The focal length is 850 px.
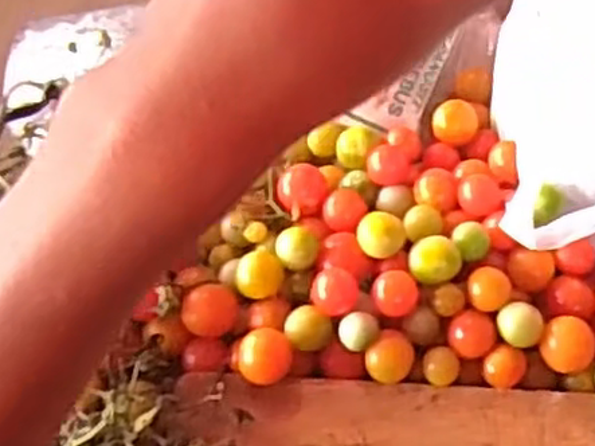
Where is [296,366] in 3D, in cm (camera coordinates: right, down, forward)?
(0.2, 5.3, 33.7)

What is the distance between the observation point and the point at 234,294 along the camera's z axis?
0.342 metres

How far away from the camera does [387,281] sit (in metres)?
0.327

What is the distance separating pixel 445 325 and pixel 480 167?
74mm

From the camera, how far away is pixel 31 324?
0.618 ft

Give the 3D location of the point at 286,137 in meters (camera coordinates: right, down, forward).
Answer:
(-0.002, -0.019, 0.186)

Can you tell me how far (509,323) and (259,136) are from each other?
0.564 ft

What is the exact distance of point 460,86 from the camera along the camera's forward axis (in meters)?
0.411

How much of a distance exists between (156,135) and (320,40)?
3.9 cm

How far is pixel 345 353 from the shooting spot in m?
0.328

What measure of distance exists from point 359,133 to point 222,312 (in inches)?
3.80

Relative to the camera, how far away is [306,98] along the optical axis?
0.602 ft

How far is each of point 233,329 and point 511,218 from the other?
0.378 ft

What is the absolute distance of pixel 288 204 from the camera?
35.7cm

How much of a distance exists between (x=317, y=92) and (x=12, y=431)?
10.1 centimetres

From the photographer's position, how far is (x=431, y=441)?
1.034 feet

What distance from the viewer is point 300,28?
178 millimetres

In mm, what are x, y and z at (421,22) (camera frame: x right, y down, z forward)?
(28, -45, 186)
